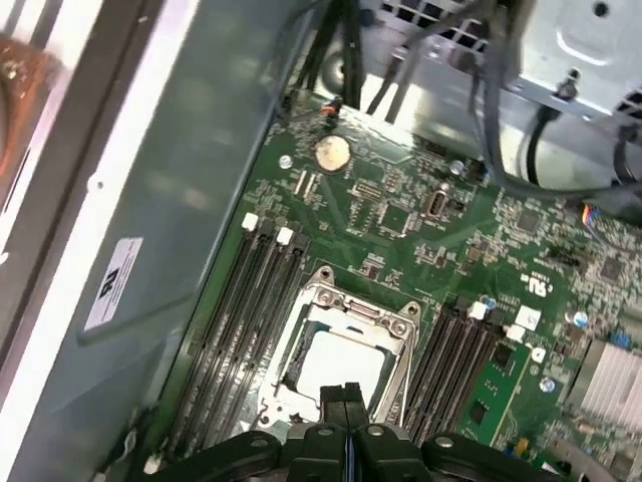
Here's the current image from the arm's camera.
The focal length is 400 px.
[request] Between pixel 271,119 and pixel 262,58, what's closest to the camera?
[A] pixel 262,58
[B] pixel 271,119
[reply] [A] pixel 262,58
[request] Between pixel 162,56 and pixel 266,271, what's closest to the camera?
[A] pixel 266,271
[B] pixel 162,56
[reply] [B] pixel 162,56
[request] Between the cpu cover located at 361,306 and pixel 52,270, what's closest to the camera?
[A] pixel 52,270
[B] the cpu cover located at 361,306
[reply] [A] pixel 52,270
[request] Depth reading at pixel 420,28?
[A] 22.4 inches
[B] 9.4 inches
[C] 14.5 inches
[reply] [B] 9.4 inches
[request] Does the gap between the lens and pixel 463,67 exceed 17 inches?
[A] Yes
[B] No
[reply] [B] No
